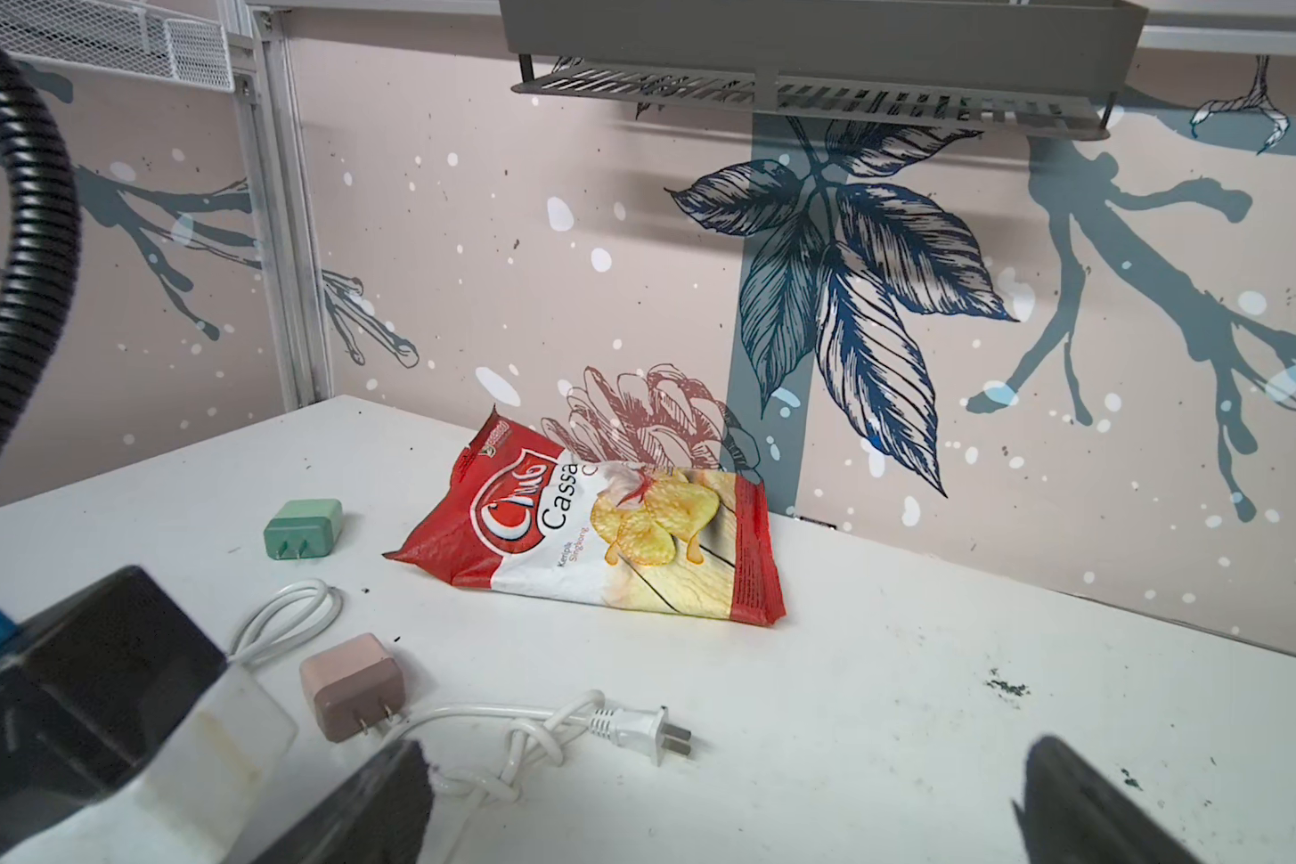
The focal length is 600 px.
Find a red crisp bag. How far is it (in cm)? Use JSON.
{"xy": [617, 534], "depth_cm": 46.0}
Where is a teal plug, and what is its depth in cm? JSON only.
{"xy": [303, 531], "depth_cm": 45.6}
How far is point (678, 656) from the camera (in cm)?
41.2
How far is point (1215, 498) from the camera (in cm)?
50.2
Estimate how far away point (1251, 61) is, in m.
0.420
